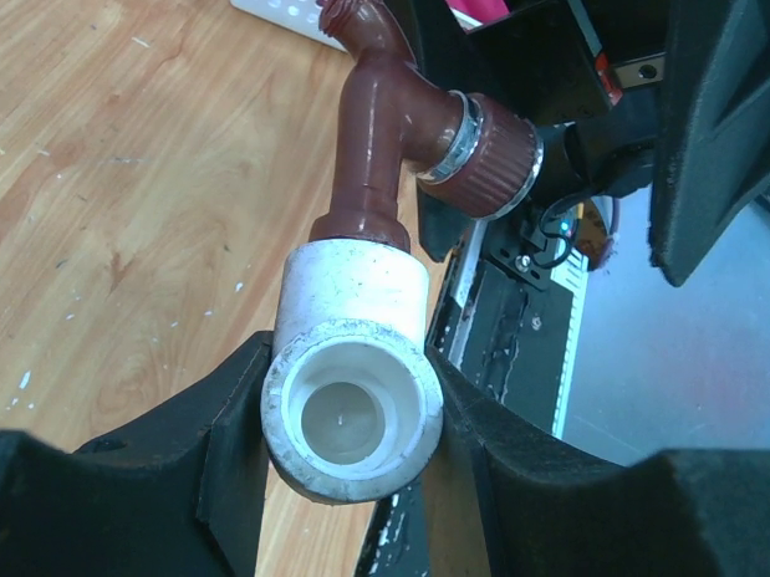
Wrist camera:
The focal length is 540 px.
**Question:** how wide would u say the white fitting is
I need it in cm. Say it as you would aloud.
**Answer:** Three centimetres.

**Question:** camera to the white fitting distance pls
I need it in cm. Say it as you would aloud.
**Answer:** Ten centimetres.

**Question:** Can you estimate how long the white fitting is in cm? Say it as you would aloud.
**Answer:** Six centimetres.

